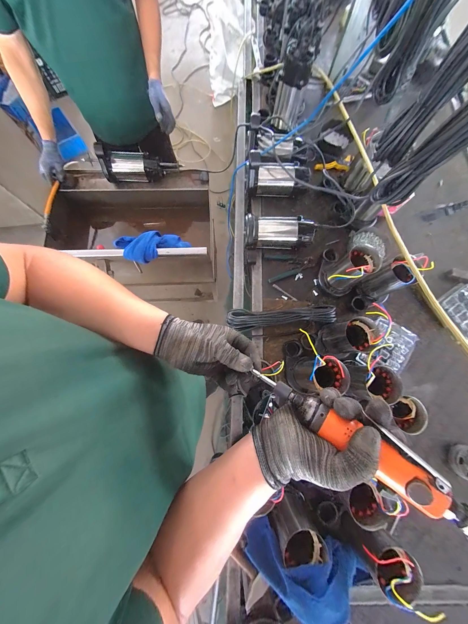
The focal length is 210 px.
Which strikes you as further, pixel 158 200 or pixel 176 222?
pixel 176 222

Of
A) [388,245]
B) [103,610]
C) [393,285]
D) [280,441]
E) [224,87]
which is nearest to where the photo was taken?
[103,610]

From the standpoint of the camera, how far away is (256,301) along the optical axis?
723 millimetres

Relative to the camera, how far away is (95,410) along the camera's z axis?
226mm

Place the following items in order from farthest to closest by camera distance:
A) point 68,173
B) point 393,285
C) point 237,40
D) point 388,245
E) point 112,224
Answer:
1. point 237,40
2. point 112,224
3. point 68,173
4. point 388,245
5. point 393,285

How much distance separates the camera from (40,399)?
189mm

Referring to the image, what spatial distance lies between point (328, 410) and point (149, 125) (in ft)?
4.105

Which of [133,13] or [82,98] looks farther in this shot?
[82,98]

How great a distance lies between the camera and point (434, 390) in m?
0.684

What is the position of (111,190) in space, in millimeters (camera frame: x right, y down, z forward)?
(-568, -560, 955)

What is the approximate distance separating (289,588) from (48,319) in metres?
0.644

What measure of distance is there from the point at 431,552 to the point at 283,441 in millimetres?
792

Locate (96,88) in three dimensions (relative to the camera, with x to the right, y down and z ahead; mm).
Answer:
(-523, -847, 783)

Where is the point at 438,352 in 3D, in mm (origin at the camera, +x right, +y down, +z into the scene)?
(702, 139, 709)

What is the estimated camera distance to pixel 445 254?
0.830 m

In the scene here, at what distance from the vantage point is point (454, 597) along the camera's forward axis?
0.544 m

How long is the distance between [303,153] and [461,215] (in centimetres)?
62.2

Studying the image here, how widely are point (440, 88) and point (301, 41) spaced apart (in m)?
0.524

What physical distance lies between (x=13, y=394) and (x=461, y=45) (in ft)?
2.366

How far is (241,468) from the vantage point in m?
0.268

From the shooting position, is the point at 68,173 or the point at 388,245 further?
the point at 68,173

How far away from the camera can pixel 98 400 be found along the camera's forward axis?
0.766 feet

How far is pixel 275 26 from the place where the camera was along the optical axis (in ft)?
2.932
